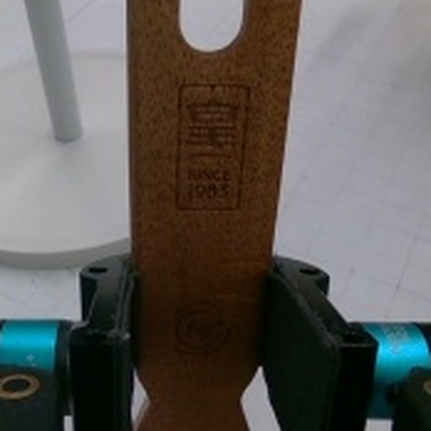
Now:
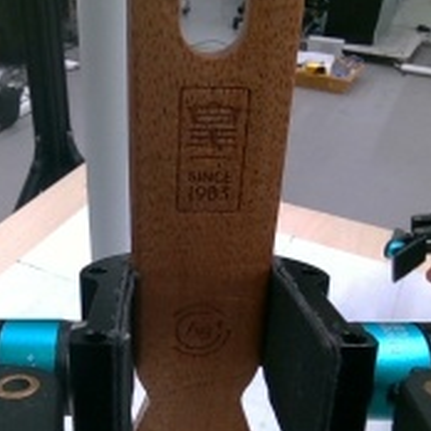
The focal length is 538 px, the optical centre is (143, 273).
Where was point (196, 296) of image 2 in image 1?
moved
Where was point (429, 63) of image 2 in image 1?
out of view
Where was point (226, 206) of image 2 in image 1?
moved
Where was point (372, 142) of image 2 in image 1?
out of view
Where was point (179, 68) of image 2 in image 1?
moved
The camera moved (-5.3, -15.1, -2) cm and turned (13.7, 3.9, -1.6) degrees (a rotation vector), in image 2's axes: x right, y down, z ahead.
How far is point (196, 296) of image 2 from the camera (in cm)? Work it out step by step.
In image 1: it moved, so can't triangulate
Depth by eye ≈ 9.2 cm
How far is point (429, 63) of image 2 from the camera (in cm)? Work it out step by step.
In image 1: out of view, so can't triangulate
Depth by eye ≈ 332.6 cm
